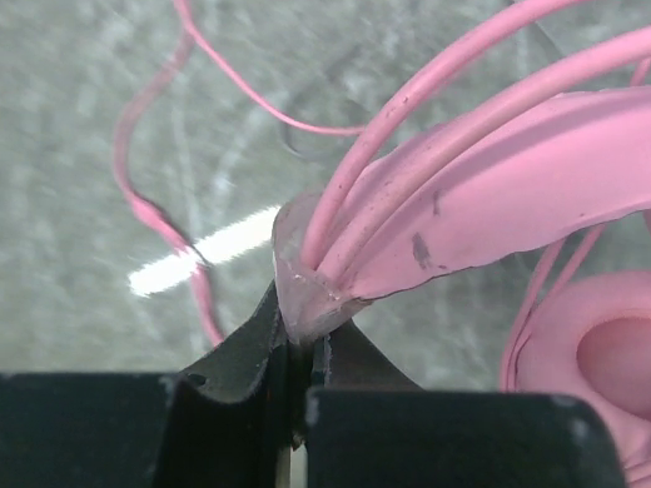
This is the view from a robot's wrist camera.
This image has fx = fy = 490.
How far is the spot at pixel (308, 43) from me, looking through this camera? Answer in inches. About 16.0 in.
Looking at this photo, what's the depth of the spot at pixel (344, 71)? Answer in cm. About 40.5 cm.
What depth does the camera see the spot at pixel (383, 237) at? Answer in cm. About 10.3 cm.
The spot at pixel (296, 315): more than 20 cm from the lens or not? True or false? False.
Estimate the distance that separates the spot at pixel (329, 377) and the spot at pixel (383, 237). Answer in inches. About 1.4 in.
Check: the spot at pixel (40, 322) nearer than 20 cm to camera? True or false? False.
